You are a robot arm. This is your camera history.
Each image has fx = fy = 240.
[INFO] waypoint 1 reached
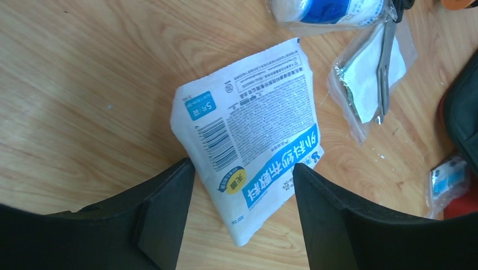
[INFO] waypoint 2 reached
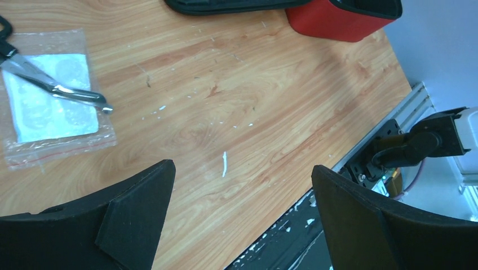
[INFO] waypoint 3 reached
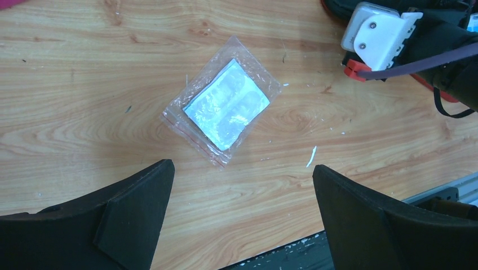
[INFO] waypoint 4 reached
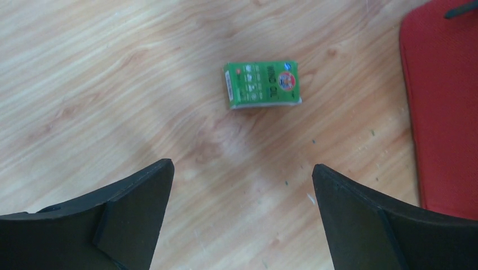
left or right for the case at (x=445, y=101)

Going by the photo, right.

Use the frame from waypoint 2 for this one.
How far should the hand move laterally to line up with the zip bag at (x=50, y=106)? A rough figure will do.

Best guess: 19 cm to the left.

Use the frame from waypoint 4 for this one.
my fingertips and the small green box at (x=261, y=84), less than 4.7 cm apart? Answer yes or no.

No

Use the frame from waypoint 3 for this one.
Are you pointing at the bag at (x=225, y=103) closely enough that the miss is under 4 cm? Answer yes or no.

No

